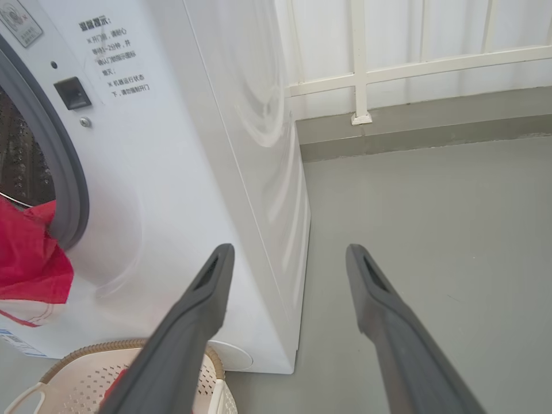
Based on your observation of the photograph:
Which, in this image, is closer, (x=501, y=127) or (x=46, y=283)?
(x=46, y=283)

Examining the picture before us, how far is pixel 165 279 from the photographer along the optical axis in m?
0.316

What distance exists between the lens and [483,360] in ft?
1.311

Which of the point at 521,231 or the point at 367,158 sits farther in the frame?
the point at 367,158

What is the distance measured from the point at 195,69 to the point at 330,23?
0.863m

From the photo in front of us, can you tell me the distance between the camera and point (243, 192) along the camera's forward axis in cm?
28.3

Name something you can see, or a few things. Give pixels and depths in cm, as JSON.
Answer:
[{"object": "basket", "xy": [80, 380], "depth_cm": 41.9}, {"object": "white railing", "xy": [430, 63], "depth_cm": 88.3}]

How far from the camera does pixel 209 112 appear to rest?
0.223 meters

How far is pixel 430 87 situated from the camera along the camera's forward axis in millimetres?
1001

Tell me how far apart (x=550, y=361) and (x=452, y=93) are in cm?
93.1

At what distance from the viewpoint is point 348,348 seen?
464mm

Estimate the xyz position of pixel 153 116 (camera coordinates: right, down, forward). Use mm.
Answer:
(-86, -64, 198)

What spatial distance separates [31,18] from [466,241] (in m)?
0.717

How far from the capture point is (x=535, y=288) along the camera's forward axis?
18.10 inches

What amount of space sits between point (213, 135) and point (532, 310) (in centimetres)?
55.6

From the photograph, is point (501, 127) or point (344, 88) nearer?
point (501, 127)

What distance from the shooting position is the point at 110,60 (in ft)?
0.586

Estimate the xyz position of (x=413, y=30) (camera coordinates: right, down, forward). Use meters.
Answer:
(0.441, -0.565, 0.873)
